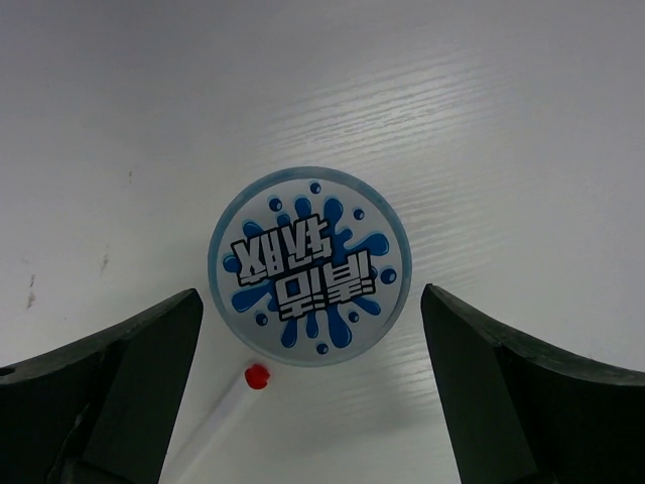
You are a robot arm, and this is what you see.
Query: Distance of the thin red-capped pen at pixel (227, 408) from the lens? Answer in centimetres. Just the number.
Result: 20.5
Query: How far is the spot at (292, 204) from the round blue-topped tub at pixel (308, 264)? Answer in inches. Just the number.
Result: 0.8
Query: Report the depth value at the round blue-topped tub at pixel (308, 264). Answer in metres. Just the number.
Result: 0.125
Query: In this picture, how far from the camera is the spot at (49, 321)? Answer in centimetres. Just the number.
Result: 20.1
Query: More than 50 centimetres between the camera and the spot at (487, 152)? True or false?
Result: False.
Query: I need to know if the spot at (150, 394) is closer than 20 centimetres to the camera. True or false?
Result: True.
